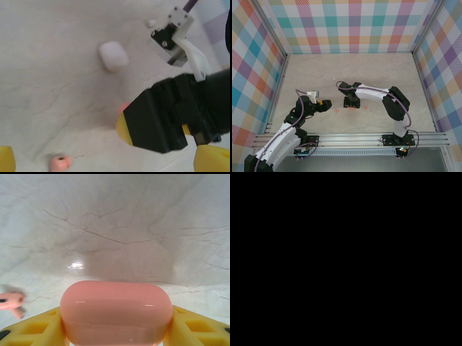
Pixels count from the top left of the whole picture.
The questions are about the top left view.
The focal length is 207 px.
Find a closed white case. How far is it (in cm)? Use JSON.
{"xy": [113, 55], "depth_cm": 30.6}
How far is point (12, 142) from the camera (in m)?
0.19
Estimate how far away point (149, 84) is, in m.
0.37
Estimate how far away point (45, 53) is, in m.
0.25
